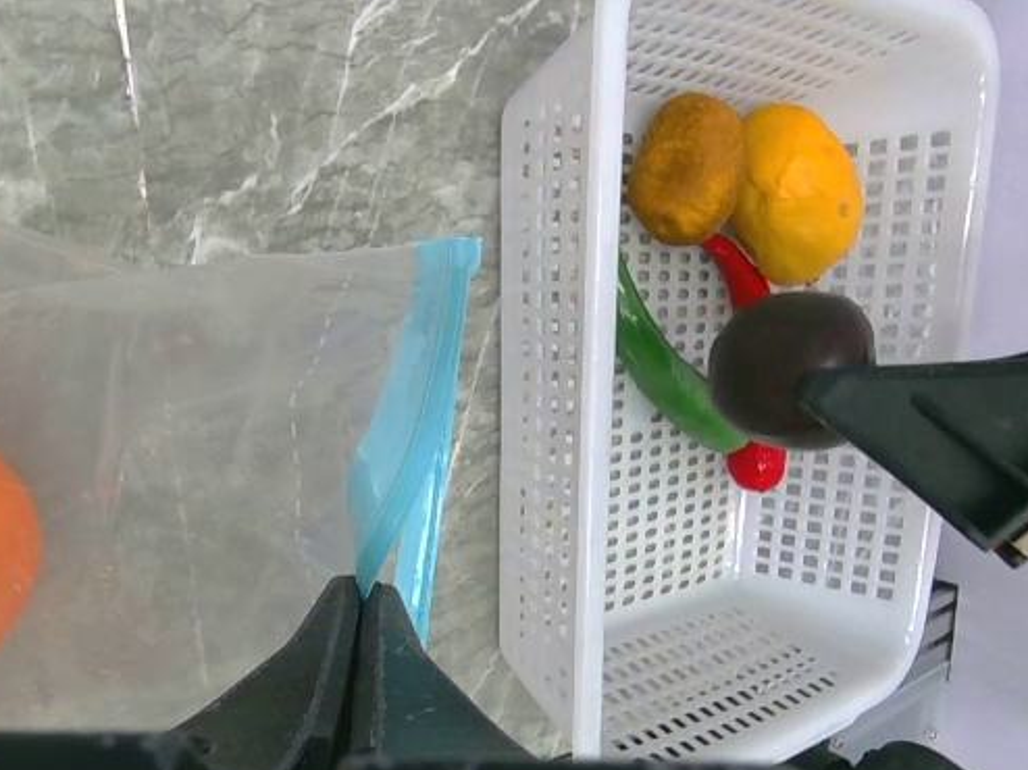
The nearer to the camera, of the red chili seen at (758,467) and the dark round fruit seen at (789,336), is the dark round fruit.
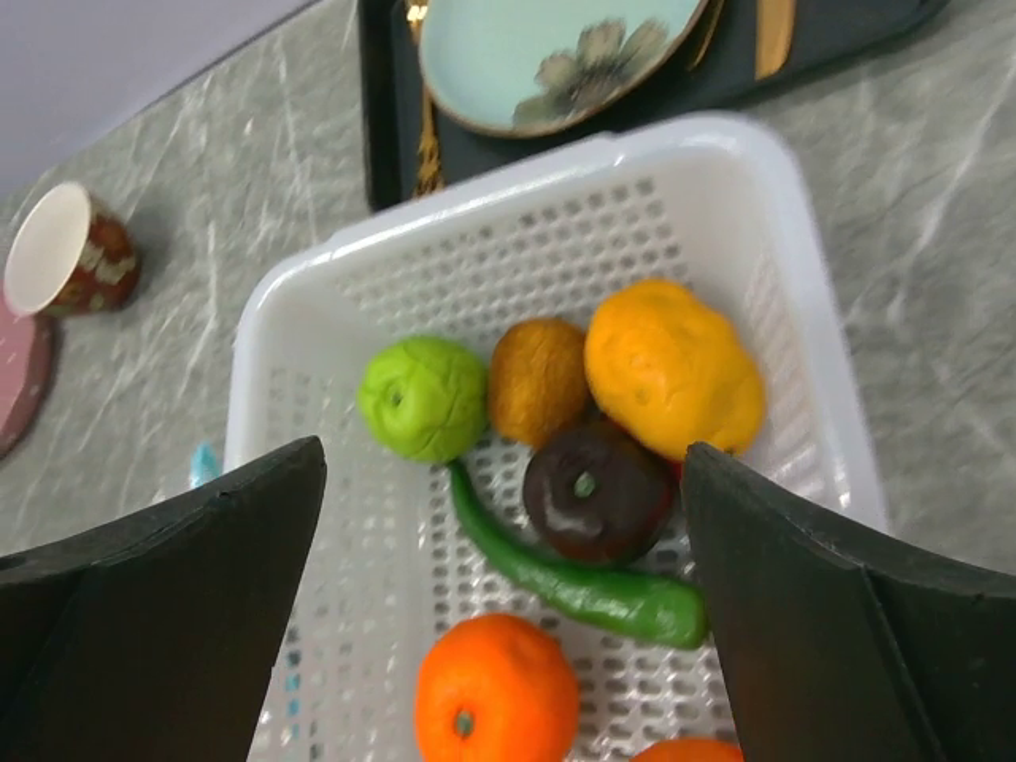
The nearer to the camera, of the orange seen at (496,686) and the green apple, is the orange.
